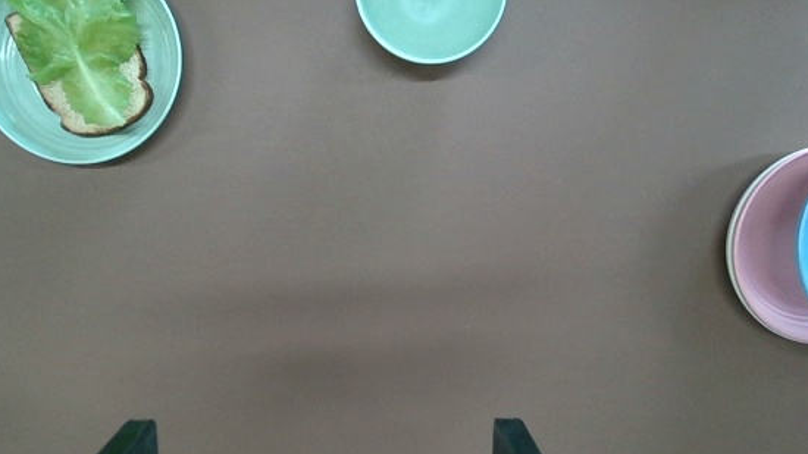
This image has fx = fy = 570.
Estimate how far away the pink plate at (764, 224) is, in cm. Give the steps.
True span ~ 16.9 cm
Edges: (777, 162), (777, 334)
Span in the image = 334 - 162 = 172 px
Depth = focal length * true span / span in the image = 570 * 16.9 / 172 = 56.0 cm
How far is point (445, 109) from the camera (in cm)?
56.1
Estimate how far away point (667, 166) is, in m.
0.565
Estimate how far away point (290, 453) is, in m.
0.586
